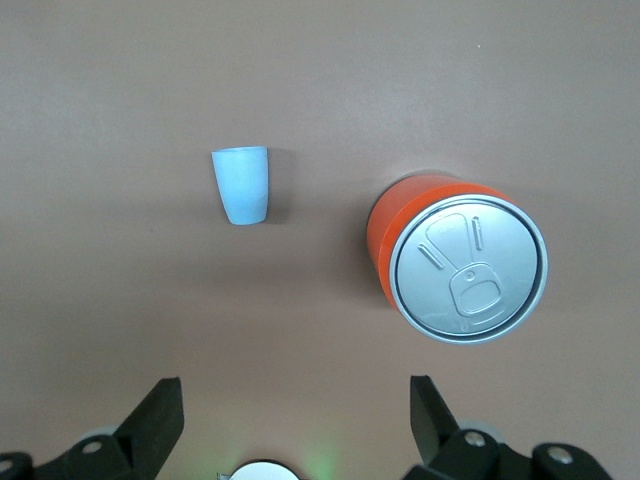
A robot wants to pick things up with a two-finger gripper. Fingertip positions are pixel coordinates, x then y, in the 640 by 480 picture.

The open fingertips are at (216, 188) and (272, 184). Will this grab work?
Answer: Yes

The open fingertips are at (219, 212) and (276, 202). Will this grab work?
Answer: Yes

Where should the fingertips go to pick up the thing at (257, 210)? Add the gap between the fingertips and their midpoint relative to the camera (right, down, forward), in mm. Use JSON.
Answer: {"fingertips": [[214, 190], [274, 185]], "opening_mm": 90, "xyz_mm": [-114, -78, 564]}

